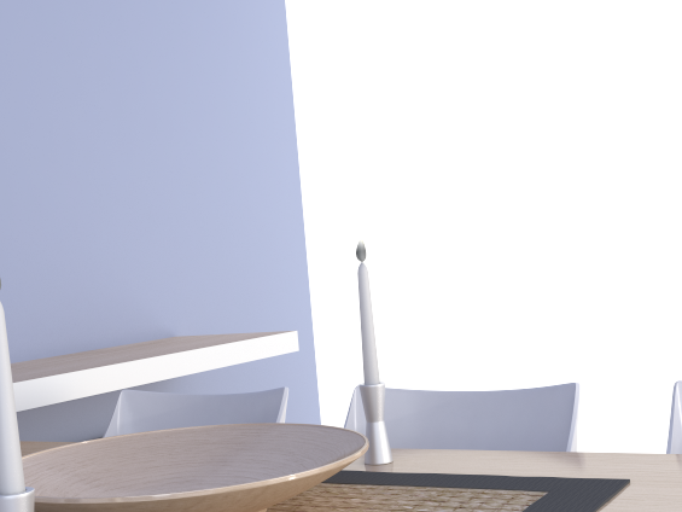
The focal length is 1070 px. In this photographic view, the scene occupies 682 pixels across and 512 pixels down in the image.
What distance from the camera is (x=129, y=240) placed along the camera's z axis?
10.8ft

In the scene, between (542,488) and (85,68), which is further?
(85,68)

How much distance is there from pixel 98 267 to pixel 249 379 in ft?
2.84

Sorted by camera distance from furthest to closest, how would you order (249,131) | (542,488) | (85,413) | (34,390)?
(249,131) → (85,413) → (34,390) → (542,488)

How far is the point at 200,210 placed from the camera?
3.62 m

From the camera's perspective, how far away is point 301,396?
4.10m

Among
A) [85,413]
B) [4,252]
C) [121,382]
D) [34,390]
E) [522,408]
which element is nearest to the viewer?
[522,408]

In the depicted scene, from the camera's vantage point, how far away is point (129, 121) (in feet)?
10.9

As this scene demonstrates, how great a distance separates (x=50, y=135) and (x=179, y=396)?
3.44ft

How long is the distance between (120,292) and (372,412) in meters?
1.73

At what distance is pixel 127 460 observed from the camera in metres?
1.52

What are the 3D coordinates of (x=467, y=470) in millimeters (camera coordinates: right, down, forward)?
(182, 309, 1548)

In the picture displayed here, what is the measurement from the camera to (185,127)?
3583mm

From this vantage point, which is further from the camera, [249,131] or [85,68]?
[249,131]

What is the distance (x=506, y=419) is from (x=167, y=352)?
1.09m

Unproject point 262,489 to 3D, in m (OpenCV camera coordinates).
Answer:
(-0.09, 0.26, 1.16)

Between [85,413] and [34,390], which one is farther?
[85,413]

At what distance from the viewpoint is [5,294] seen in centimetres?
281

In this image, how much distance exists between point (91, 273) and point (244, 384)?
87 cm

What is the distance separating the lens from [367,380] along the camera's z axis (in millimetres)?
1650

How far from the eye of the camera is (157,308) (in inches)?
133

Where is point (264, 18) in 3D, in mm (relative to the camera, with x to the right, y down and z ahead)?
(-290, -895, 4088)

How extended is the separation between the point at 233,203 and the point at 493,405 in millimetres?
1982
